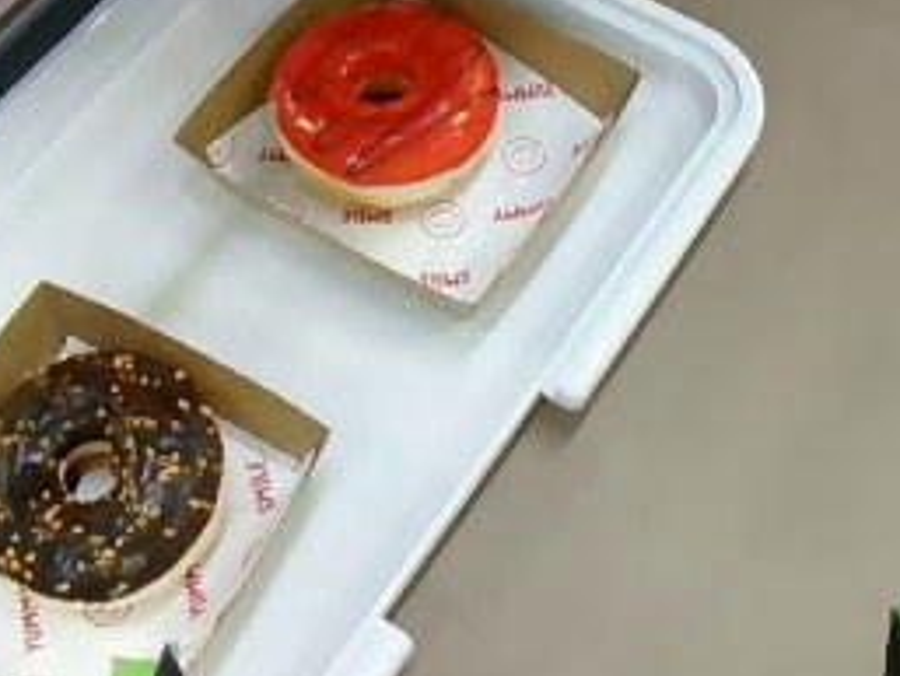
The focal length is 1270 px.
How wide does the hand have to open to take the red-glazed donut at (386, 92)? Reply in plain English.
The red-glazed donut at (386, 92) has a width of 0.088 m.

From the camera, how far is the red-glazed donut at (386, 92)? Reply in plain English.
The depth of the red-glazed donut at (386, 92) is 0.503 m.

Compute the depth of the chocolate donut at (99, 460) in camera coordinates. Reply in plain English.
The chocolate donut at (99, 460) has a depth from the camera of 0.418 m.

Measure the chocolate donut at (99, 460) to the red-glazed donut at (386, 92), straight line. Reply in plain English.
distance from the chocolate donut at (99, 460) to the red-glazed donut at (386, 92) is roughly 0.185 m

